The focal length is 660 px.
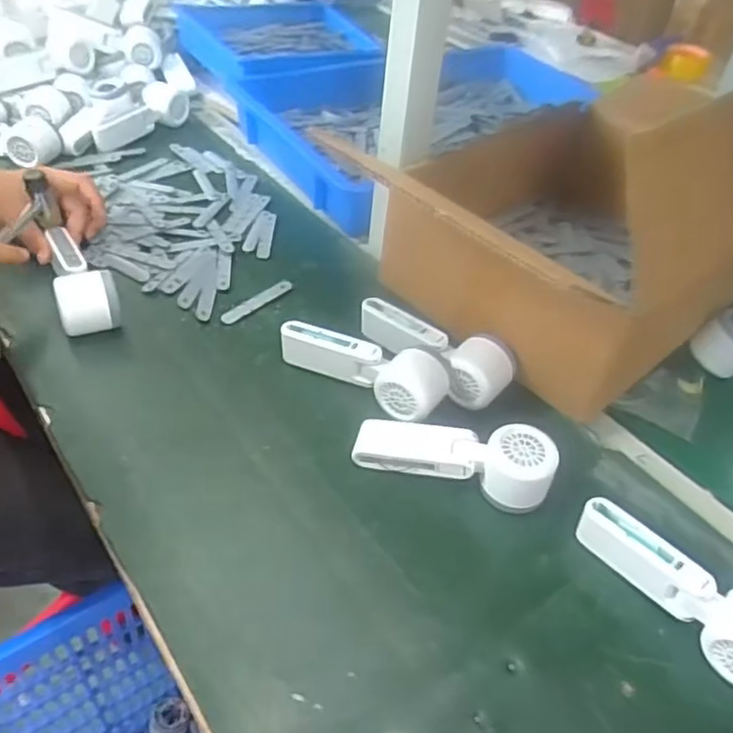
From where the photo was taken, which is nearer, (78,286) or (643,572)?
(643,572)

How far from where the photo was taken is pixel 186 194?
0.876m

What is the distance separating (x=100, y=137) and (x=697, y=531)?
2.963 ft

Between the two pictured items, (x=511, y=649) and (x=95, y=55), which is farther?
(x=95, y=55)

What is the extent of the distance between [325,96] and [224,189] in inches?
10.65

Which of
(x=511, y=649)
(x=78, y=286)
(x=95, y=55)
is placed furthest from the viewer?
(x=95, y=55)

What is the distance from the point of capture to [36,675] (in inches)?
31.92

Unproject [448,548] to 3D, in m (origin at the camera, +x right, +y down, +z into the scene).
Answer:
(0.064, 0.143, 0.515)

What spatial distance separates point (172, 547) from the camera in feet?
1.661

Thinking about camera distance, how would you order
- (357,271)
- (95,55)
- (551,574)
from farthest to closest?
(95,55)
(357,271)
(551,574)

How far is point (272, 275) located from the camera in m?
0.766

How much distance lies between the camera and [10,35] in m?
0.998

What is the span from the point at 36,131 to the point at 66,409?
0.493m

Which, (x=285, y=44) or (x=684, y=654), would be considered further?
(x=285, y=44)

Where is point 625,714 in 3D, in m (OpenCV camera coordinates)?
(0.174, 0.234, 0.443)

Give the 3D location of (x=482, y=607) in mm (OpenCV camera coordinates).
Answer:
(86, 178, 488)

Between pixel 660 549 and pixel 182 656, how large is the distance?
354 mm

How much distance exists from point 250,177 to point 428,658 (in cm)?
69.5

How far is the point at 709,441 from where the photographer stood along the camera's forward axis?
3.979 feet

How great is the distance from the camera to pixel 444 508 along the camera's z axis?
0.541 metres

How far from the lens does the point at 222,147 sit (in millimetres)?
998

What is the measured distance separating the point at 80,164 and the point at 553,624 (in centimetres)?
84.3

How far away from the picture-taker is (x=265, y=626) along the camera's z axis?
466 millimetres
